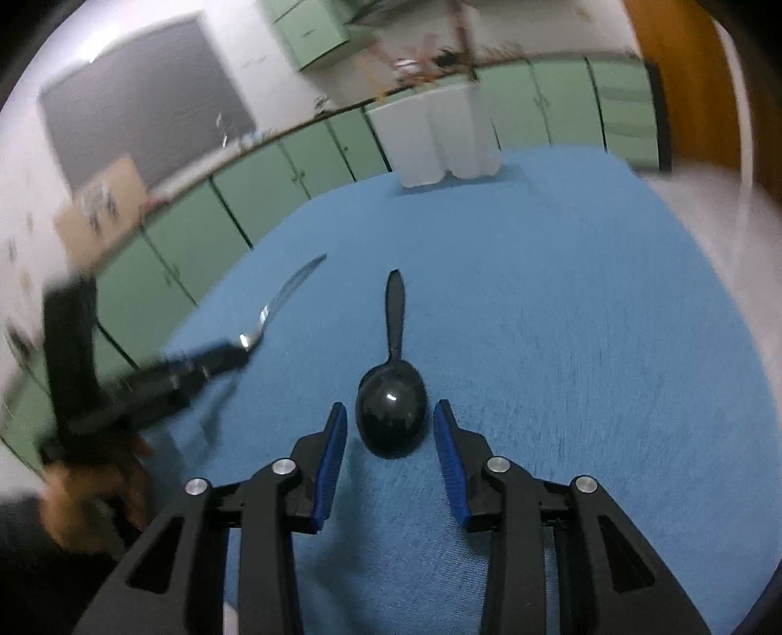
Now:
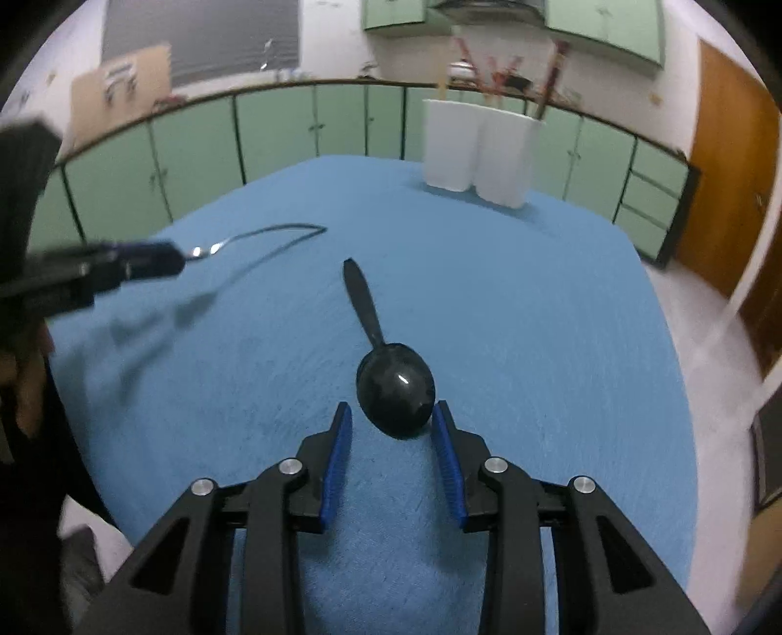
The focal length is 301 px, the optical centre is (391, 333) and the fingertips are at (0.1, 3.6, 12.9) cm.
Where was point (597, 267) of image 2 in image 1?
[588, 195]
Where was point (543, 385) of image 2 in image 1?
[561, 331]
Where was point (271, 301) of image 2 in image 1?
[292, 342]
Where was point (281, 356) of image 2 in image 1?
[308, 388]
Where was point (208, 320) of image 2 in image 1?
[249, 376]
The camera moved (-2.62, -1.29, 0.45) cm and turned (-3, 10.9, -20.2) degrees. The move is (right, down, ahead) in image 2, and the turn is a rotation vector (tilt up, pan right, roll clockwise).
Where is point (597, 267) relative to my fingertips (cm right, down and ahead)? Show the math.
Match in image 1: (588, 195)
Lens distortion: too large to triangulate
Estimated depth: about 25.3 cm
Right of the camera: about 21.3 cm
Down from the camera: about -6.8 cm
From the fingertips = (right, down, depth) - fingertips = (21.3, -6.8, 25.3) - (0.1, 3.6, 12.9) = (21.2, -10.4, 12.4) cm
Between the fingers? no
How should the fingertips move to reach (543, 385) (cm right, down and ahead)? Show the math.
Match in image 1: (561, 331)
Lens distortion: significant, but it mostly cancels in the depth
Without the rotation = (561, 331) rotated by (3, -10.9, 20.2) degrees = (487, 361)
Shift in x = 487 - 543 = -56 px
Pixels from centre = 487 - 391 = 96 px
Depth = (focal length * move right - pixels from centre * move ahead) / shift = (301 * (-2.62) - 96 * 0.45) / (-56) = (-788.62 - 43.2) / (-56) = -831.82 / (-56) = 14.9 cm
Right of the camera: about 8.4 cm
Down from the camera: about 2.9 cm
From the fingertips = (right, down, depth) - fingertips = (8.4, 2.9, 14.9) - (0.1, 3.6, 12.9) = (8.3, -0.7, 2.0) cm
Between the fingers? no
